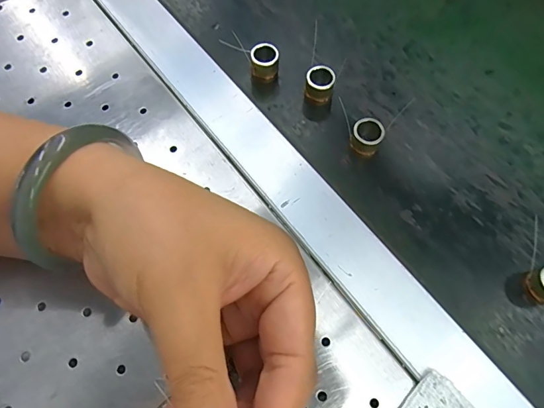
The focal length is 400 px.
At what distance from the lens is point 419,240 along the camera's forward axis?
252 millimetres

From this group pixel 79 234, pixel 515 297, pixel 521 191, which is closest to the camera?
pixel 79 234

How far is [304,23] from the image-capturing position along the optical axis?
0.315 metres

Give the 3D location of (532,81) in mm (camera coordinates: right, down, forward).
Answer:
(192, -90, 298)

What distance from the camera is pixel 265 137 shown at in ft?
0.898

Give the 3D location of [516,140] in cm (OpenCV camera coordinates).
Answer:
(16.9, -4.4, 27.8)

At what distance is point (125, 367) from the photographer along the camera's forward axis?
0.223 metres

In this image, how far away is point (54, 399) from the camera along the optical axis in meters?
0.218

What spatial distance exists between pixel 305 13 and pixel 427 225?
0.621ft

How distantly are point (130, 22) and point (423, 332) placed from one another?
0.968 ft

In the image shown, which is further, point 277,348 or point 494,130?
point 494,130

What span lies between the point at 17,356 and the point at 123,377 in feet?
0.204

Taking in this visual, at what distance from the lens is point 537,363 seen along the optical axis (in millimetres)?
224

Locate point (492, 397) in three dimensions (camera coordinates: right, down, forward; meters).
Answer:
(0.117, 0.103, 0.215)

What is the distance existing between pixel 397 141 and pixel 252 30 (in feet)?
0.456

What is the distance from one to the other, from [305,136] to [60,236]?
0.548 feet

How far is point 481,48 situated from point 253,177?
204mm

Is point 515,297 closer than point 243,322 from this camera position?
No

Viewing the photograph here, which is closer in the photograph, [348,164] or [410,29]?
[348,164]

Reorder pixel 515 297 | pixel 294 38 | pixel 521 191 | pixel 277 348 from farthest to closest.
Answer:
pixel 294 38
pixel 521 191
pixel 515 297
pixel 277 348

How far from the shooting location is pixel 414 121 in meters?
0.285

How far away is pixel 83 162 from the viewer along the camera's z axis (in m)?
0.166

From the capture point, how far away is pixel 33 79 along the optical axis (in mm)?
289
